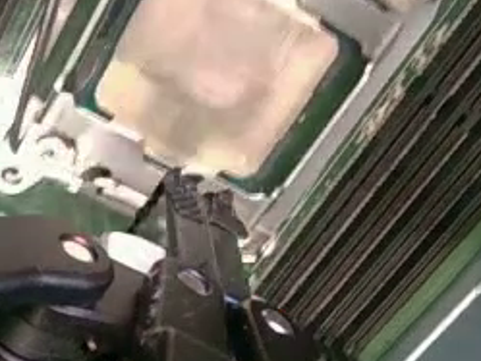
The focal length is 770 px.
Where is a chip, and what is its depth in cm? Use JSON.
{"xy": [219, 64], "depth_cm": 16.5}
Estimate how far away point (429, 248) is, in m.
0.201
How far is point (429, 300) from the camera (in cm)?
20.9
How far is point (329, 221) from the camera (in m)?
0.195
